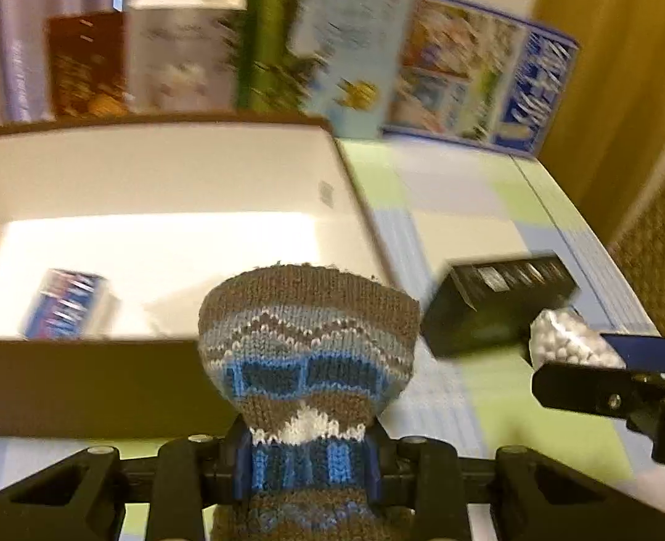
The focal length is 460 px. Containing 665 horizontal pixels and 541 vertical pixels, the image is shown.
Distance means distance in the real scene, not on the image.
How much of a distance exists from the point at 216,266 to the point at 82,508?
35.7 cm

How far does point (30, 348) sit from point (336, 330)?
0.17m

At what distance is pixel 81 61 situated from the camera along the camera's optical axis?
1.544 feet

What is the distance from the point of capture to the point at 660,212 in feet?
2.74

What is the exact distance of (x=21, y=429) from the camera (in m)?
0.25

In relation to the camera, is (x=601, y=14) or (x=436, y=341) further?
(x=601, y=14)

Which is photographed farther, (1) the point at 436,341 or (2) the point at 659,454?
(1) the point at 436,341

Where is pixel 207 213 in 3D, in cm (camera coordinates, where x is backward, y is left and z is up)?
(-45.5, 12.7, 6.0)

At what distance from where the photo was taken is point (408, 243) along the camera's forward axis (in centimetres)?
49.1

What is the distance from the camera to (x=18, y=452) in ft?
0.81

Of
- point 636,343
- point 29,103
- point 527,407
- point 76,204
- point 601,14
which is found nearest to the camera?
point 636,343

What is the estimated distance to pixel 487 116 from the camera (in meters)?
0.66

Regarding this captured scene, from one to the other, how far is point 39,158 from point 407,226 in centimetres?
39.2

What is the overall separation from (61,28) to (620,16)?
0.90 m

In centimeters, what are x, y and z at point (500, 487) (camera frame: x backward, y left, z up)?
(-8.2, -3.5, -4.4)

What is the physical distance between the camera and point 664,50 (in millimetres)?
691

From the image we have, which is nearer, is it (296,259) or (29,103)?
(296,259)

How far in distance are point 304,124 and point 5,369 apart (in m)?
0.32

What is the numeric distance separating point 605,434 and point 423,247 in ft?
0.89

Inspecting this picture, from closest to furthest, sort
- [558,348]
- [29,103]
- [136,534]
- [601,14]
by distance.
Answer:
[558,348] < [136,534] < [601,14] < [29,103]

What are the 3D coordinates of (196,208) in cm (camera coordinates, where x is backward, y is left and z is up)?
(-44.8, 13.6, 6.4)

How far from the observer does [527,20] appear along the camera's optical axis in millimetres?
556

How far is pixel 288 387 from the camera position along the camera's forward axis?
4.78 inches
